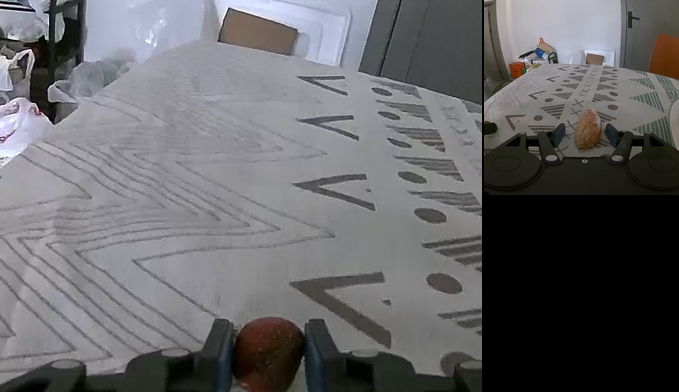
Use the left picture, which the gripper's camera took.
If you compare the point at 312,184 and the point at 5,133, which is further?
the point at 5,133

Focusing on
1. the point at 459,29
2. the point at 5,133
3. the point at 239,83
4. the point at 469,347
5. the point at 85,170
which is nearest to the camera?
the point at 469,347

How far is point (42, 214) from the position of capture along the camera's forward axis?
0.221 m

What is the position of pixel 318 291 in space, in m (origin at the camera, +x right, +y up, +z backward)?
(0.032, -0.040, -0.206)

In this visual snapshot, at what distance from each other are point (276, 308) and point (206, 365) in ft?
0.305

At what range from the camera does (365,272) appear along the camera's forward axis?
22.1 centimetres

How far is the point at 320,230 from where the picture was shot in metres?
0.242

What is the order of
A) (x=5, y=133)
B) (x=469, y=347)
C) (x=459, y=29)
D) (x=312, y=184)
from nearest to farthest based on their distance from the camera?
(x=469, y=347) < (x=312, y=184) < (x=5, y=133) < (x=459, y=29)

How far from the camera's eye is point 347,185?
28.2 centimetres

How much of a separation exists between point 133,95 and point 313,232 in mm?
173

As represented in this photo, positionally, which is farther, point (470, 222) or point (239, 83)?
point (239, 83)

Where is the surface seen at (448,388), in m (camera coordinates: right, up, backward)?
(0.042, -0.039, -0.090)

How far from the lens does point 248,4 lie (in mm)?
1588

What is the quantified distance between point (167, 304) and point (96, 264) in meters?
0.036

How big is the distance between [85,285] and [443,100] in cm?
37.8

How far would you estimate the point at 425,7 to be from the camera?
1.484m

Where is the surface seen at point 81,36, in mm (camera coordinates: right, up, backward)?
(-599, 594, -1736)

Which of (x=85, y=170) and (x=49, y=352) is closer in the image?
(x=49, y=352)

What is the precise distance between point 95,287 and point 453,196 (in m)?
0.216

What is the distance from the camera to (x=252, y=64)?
433 mm

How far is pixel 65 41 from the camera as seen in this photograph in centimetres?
166.1

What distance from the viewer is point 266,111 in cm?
35.1

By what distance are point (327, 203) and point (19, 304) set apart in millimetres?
162
